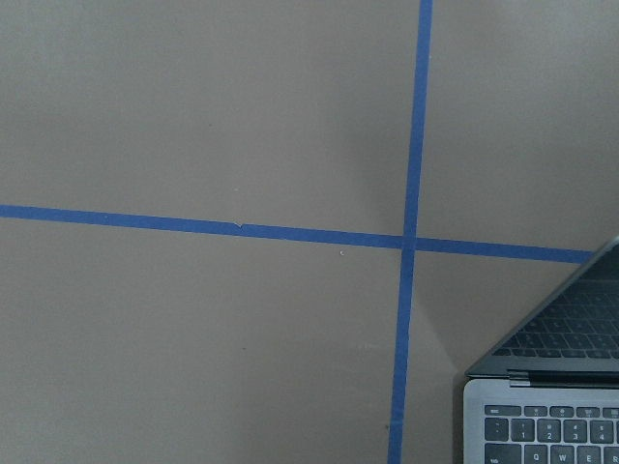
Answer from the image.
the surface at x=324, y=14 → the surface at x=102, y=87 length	19.1 cm.
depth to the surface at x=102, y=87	36.7 cm.
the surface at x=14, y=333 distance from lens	35.9 cm.
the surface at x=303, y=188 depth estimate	35.6 cm.
